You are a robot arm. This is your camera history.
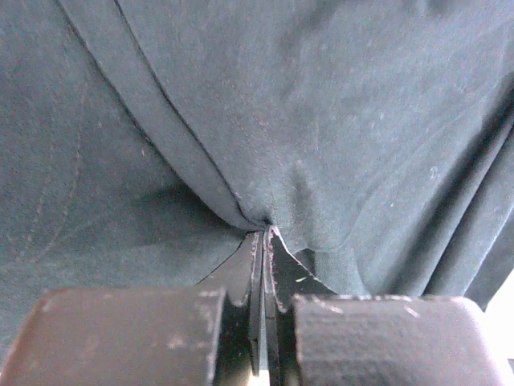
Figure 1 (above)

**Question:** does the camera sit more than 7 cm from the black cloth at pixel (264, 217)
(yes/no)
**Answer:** Yes

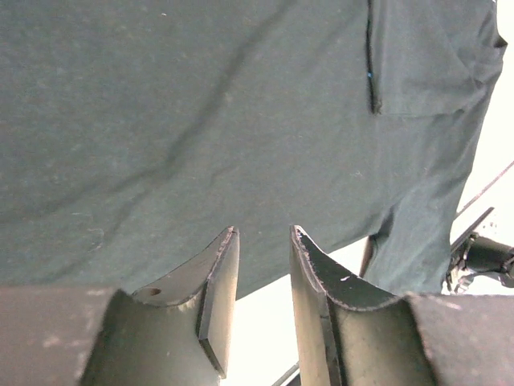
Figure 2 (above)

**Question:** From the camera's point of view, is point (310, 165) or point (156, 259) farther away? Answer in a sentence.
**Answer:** In this photo, of point (156, 259) and point (310, 165), the more distant one is point (310, 165).

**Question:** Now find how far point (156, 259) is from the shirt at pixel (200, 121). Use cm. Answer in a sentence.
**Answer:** The vector from the shirt at pixel (200, 121) to point (156, 259) has a length of 11.5 cm.

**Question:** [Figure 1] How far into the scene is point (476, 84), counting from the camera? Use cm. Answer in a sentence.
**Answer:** In camera coordinates, point (476, 84) has a depth of 20.5 cm.

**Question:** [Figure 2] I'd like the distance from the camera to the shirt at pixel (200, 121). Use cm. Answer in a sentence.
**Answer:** The distance from the camera to the shirt at pixel (200, 121) is 24.4 cm.

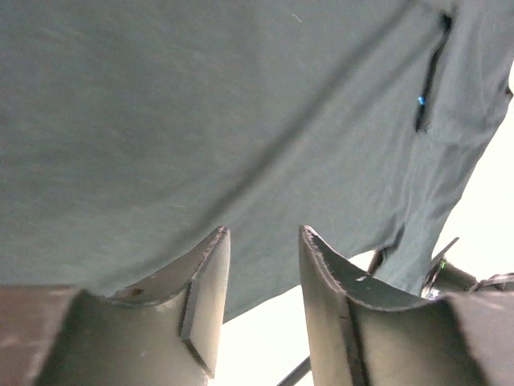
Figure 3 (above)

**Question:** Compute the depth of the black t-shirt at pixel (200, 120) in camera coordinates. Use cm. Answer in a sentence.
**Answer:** The distance from the camera to the black t-shirt at pixel (200, 120) is 19.1 cm.

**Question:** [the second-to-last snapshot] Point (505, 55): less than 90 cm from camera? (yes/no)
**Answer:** Yes

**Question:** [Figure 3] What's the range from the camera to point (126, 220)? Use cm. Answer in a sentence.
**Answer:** The camera is separated from point (126, 220) by 18.5 cm.

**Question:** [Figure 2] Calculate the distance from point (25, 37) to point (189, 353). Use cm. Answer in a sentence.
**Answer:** Measured in 3D, the distance from point (25, 37) to point (189, 353) is 20.6 cm.

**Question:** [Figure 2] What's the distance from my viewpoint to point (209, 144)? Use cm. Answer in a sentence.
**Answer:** Point (209, 144) sits 25.1 cm from the camera.

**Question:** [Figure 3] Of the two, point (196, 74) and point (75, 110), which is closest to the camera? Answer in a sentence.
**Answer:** Checking point (196, 74) against point (75, 110), the one with less depth is point (75, 110).

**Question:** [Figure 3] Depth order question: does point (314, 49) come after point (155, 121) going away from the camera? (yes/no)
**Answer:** Yes

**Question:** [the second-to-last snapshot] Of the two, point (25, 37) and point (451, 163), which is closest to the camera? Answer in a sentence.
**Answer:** Measured from the camera, the closer of point (25, 37) and point (451, 163) is point (25, 37).

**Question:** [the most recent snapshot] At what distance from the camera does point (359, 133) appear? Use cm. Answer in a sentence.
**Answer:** Point (359, 133) lies at roughly 29.3 cm from the camera.

